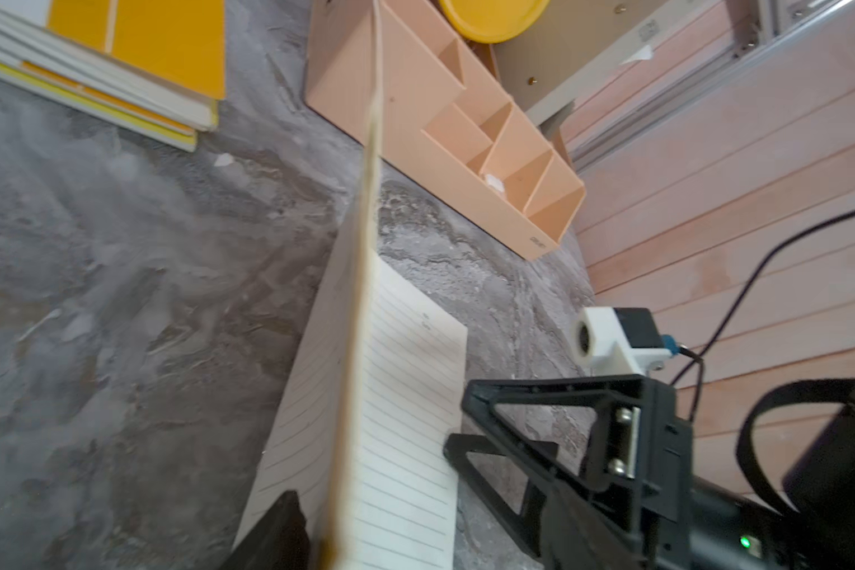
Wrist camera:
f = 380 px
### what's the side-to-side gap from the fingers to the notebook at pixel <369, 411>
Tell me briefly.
For the notebook at pixel <369, 411>: 3.3 cm left.

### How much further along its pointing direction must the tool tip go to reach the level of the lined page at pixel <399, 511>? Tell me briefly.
7.4 cm forward.

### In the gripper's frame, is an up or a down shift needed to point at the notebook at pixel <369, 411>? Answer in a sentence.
In the gripper frame, pointing straight at the notebook at pixel <369, 411> requires the gripper to move down.

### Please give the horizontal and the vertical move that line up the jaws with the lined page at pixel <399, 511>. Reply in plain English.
1.5 cm left and 11.4 cm down to line up with the lined page at pixel <399, 511>.

